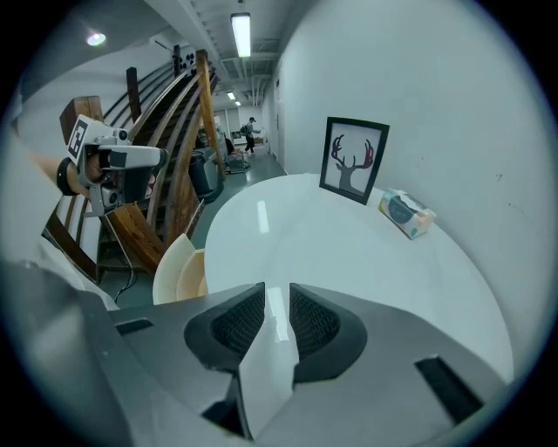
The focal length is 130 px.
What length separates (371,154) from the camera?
249 mm

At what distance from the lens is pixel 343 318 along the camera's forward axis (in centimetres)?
5.6

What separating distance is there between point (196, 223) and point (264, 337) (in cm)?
163.6

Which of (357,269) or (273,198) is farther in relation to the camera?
(273,198)

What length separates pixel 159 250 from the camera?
0.635m

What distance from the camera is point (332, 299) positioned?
0.078 meters

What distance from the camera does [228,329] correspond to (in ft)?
0.203

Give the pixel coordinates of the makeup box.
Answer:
[405, 213]

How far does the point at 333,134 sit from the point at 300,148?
4.303 feet

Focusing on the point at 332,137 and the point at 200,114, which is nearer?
the point at 332,137

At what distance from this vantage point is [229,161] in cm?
251.0

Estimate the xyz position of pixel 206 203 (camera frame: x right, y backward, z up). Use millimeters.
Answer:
(-1060, -1751, 250)

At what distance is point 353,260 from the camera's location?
0.200m

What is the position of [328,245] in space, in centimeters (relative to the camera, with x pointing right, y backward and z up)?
(8.8, -22.8, -4.5)

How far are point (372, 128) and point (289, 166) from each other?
196.9cm

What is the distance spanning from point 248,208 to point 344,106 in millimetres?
799

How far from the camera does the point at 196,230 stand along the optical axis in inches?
53.43

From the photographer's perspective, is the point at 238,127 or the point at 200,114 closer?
the point at 200,114
